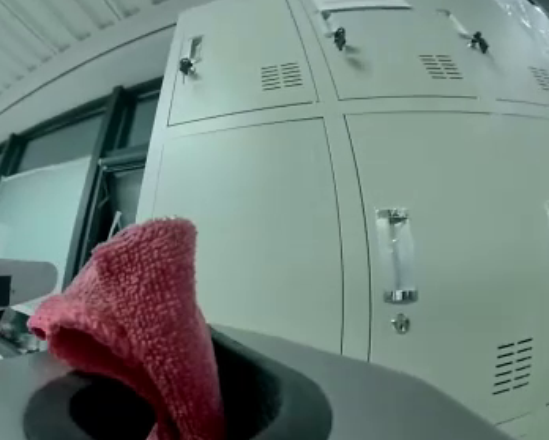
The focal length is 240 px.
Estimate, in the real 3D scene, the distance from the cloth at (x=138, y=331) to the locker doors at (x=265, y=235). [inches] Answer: 9.8
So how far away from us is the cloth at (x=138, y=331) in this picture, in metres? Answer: 0.057
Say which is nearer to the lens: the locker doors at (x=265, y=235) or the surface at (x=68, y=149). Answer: locker doors at (x=265, y=235)
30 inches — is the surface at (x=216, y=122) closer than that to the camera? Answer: Yes
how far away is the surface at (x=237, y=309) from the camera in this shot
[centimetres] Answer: 27.9
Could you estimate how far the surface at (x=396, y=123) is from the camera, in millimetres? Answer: 339
